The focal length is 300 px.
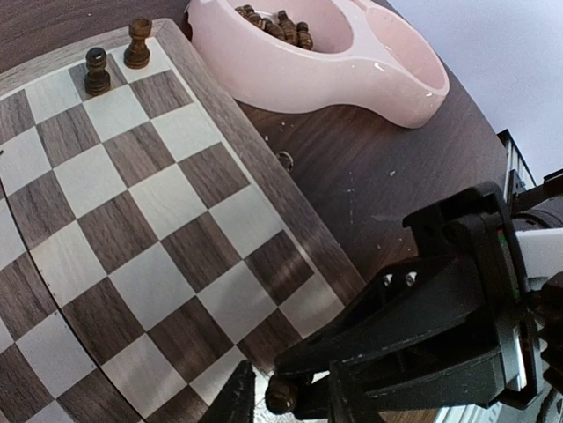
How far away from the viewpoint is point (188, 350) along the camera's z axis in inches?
4.78

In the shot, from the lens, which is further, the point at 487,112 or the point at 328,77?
the point at 487,112

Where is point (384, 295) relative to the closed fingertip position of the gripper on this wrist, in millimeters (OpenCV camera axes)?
(43, -18, 36)

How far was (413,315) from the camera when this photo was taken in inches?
3.41

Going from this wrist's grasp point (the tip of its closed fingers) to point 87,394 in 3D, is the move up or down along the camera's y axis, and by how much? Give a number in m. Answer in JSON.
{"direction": "down", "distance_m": 0.023}

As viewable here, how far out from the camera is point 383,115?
0.280 m

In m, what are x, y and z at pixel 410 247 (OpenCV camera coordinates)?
(0.105, 0.023, 0.243)

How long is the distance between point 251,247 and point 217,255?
1.9cm

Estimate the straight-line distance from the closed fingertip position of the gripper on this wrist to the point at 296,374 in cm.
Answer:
0.3

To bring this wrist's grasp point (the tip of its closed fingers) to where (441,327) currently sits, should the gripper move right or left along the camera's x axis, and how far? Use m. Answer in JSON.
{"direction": "right", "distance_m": 0.049}

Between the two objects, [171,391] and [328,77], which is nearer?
[171,391]

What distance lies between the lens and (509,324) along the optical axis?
0.269 ft

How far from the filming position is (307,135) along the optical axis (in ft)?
0.742

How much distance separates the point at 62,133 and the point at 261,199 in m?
0.117

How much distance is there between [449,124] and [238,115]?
32.6 cm

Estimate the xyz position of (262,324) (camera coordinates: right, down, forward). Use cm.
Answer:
(-1.3, 5.2, 14.2)

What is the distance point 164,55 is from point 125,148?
7.4cm

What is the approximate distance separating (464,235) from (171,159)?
0.139 meters

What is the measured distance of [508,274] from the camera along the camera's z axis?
8.5cm

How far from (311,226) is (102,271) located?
0.115m

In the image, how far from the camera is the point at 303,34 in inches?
9.51

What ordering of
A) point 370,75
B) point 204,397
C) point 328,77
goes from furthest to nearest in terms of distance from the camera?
point 370,75 > point 328,77 > point 204,397

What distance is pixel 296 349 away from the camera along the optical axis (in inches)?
4.09

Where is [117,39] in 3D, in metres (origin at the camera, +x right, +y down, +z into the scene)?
(-0.113, -0.119, 0.147)

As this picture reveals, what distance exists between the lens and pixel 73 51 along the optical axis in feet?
0.428

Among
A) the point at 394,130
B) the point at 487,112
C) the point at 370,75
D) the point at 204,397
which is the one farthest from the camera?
the point at 487,112

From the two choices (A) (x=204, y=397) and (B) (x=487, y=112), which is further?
(B) (x=487, y=112)
